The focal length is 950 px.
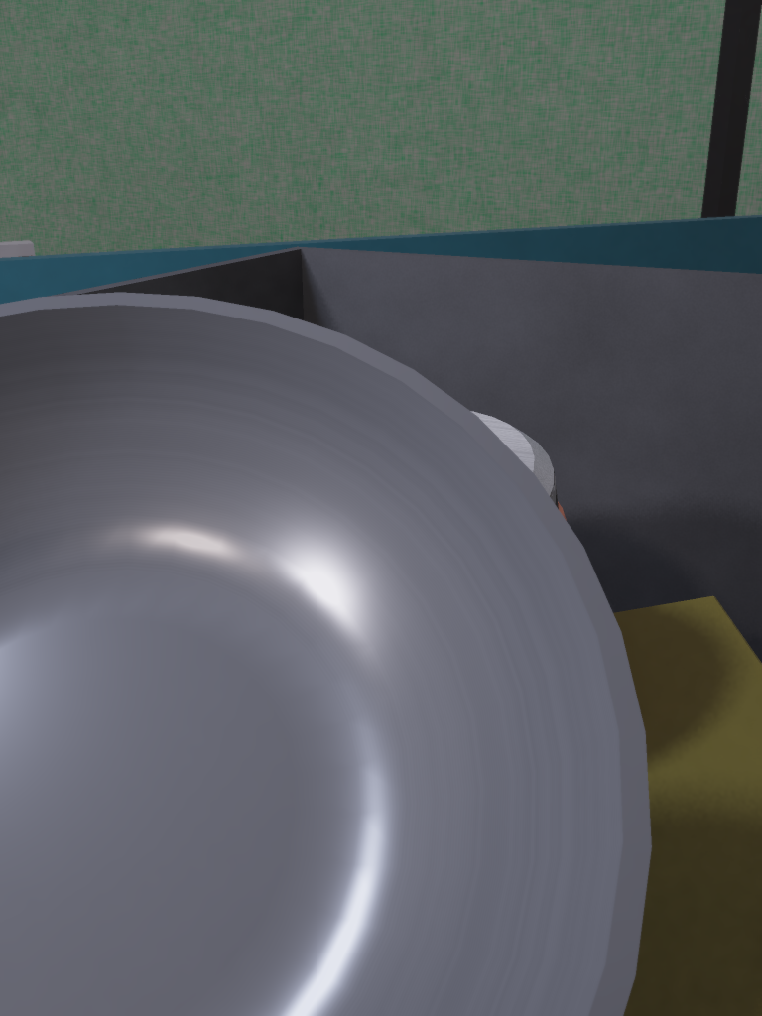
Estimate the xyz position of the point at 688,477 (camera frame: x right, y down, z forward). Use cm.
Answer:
(11.3, -1.1, 35.1)

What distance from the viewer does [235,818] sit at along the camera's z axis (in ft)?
0.44

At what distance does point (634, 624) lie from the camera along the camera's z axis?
0.941 feet

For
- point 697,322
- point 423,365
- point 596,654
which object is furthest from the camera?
point 423,365

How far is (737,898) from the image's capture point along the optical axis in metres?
0.17

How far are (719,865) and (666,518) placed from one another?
7.63 inches

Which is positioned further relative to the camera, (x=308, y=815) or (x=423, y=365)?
(x=423, y=365)

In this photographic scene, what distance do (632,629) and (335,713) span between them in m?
0.16

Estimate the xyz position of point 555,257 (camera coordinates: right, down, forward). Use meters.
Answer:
(0.166, -0.239, 0.907)

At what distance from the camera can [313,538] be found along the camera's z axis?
0.15 m

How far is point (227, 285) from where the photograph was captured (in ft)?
1.17

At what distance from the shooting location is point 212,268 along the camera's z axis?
1.141 ft

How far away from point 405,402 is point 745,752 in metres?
0.13

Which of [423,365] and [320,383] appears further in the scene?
[423,365]

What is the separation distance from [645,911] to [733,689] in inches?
3.23

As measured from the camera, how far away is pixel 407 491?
0.475ft

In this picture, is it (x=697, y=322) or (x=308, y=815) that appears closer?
(x=308, y=815)

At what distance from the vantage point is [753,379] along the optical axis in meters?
0.33

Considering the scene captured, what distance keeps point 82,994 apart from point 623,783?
0.244 feet

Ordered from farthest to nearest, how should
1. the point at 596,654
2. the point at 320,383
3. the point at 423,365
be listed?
the point at 423,365, the point at 320,383, the point at 596,654

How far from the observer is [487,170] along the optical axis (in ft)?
11.42

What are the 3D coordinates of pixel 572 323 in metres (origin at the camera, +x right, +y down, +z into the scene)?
(0.071, -0.068, 0.352)
